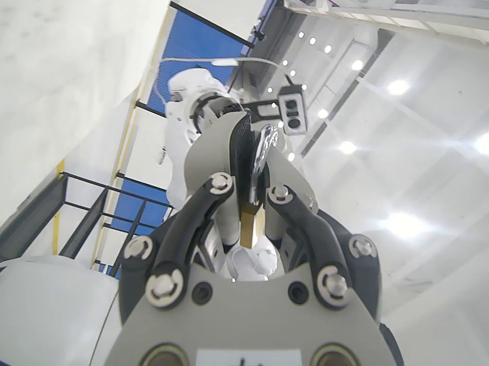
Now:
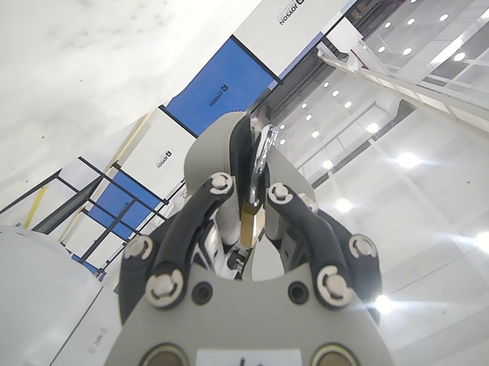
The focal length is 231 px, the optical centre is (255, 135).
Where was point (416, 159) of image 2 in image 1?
[406, 84]
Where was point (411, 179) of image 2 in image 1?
[405, 104]
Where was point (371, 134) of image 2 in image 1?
[357, 72]
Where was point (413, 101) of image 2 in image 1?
[390, 26]
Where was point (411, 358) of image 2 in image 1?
[441, 265]
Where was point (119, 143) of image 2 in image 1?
[114, 153]
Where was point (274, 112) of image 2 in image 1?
[257, 77]
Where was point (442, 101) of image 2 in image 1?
[419, 18]
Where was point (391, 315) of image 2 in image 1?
[414, 232]
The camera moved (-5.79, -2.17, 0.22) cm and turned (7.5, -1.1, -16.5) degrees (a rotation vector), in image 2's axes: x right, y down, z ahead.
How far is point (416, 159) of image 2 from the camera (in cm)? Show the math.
Match in image 1: (406, 84)
Lens distortion: small
With the camera's turn undone = (406, 84) rotated by (-7.5, 1.1, 16.5) degrees = (415, 160)
Parallax in x = 415 - 416 = -1 px, too small to triangulate
Depth ≈ 860.5 cm
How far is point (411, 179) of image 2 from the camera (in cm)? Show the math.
Match in image 1: (405, 104)
Lens distortion: small
With the camera's turn undone = (405, 104) rotated by (-7.5, 1.1, 16.5) degrees = (410, 179)
Parallax in x = 410 - 411 = -1 px, too small to triangulate
Depth ≈ 837.4 cm
